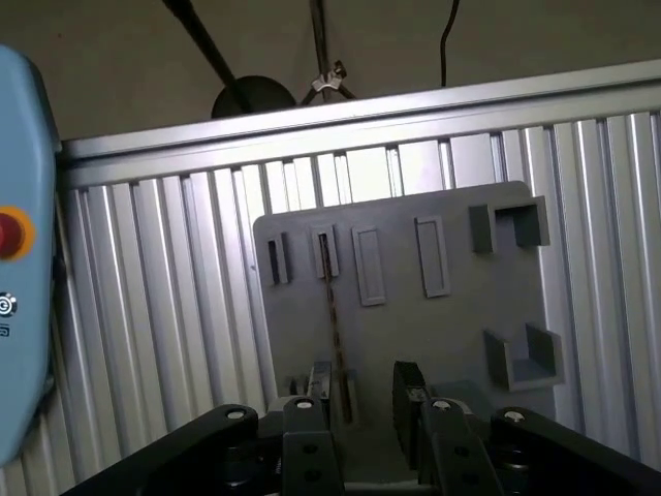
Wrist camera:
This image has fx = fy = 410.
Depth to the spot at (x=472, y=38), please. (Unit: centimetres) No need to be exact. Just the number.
108
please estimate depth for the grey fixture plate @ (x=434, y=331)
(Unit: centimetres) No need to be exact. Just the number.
31
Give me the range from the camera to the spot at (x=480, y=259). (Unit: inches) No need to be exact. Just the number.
12
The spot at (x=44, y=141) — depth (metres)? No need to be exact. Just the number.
0.27
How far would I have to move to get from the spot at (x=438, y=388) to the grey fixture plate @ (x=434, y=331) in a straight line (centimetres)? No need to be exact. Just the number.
4
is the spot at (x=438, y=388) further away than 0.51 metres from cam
no
